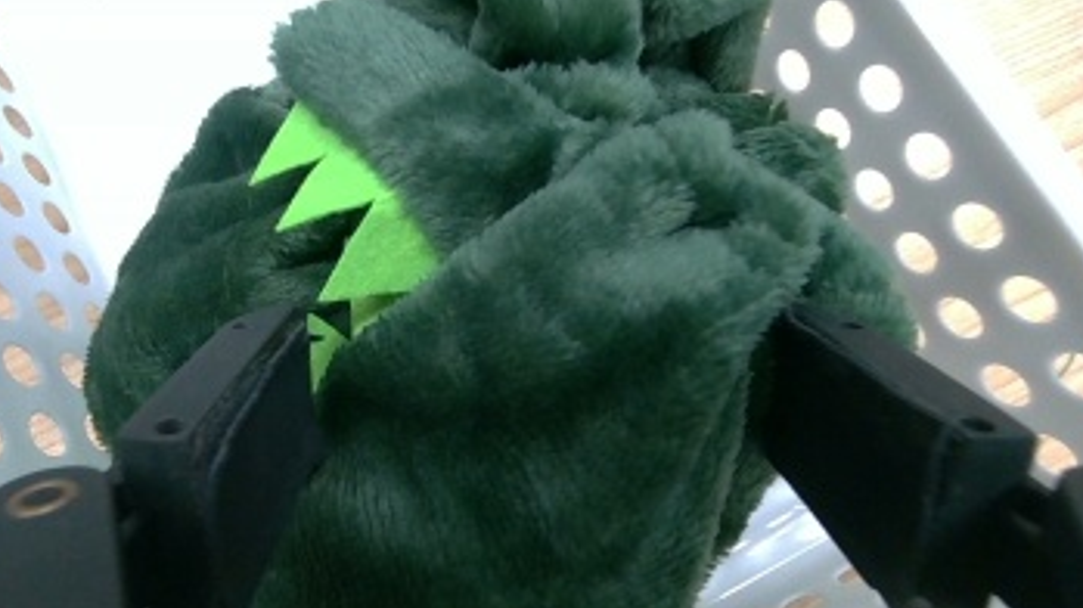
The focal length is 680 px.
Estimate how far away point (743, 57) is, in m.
0.138
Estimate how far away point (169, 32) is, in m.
0.185
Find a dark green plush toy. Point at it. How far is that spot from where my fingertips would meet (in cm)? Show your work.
Where the fingertips would meet: at (526, 352), depth: about 11.4 cm
Dark green plush toy: at (538, 212), depth: about 8.9 cm
Forward = object depth - fingertip depth = 8.9 - 11.4 = -2.5 cm
Right of the fingertips: about 0.0 cm
Down from the fingertips: about -2.0 cm
Straight-line distance = sqrt(forward^2 + right^2 + down^2) = sqrt((-2.5)^2 + 0.0^2 + (-2.0)^2) = 3.2 cm
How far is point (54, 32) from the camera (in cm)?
18.5
